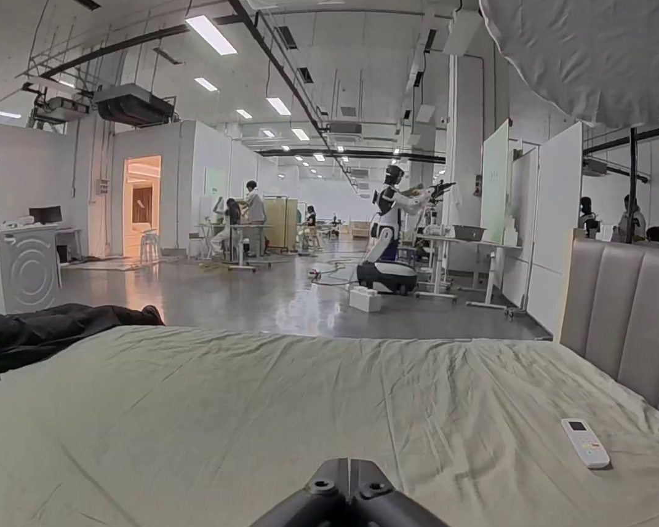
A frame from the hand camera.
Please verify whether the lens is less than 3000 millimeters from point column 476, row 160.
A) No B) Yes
A
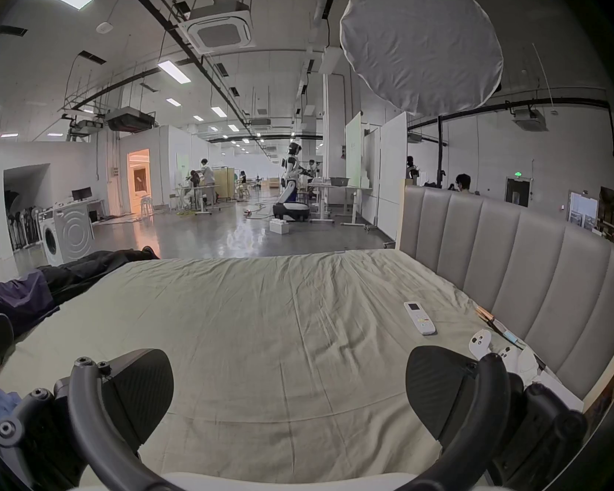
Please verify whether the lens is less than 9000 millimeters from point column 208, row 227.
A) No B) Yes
B
